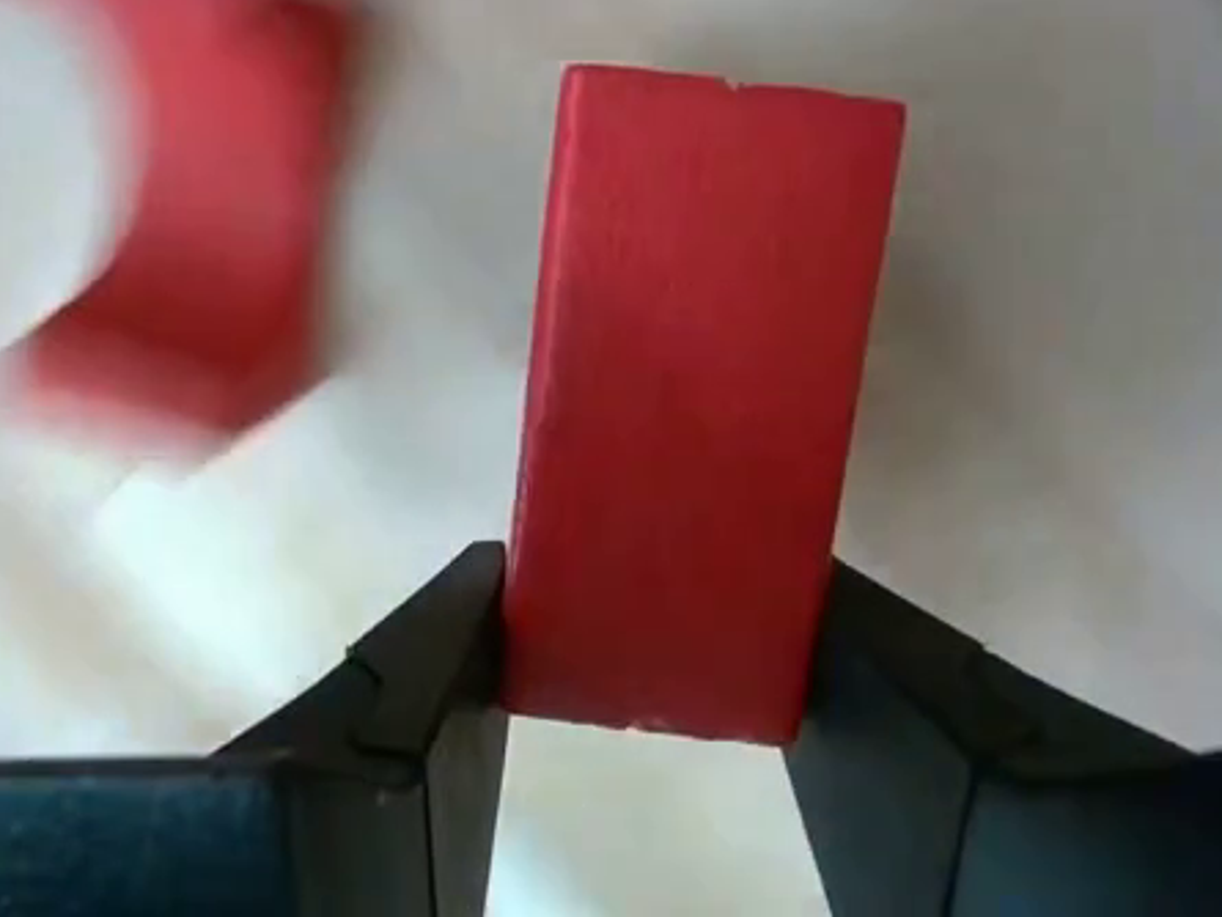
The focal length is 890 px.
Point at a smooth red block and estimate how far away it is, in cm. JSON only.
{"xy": [718, 177], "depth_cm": 7.7}
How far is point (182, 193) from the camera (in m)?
0.124
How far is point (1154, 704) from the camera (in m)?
0.131
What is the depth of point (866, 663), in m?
0.074
